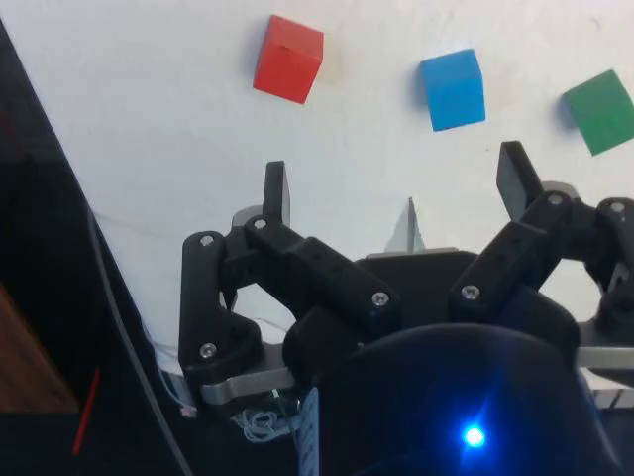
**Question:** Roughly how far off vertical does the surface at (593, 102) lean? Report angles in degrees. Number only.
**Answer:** 9

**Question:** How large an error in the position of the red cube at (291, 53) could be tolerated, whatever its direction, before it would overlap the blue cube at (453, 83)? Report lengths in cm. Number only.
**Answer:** 9.3

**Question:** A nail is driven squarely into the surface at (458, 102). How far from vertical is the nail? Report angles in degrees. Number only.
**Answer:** 2

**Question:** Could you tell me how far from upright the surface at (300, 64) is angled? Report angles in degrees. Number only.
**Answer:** 88

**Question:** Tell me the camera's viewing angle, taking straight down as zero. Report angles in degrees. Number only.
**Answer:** 45

